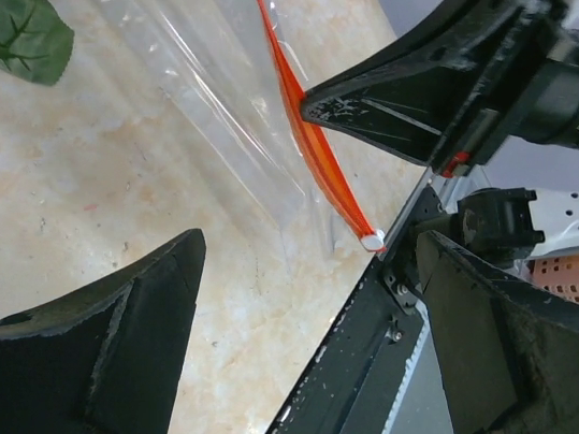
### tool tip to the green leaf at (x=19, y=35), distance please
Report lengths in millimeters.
252

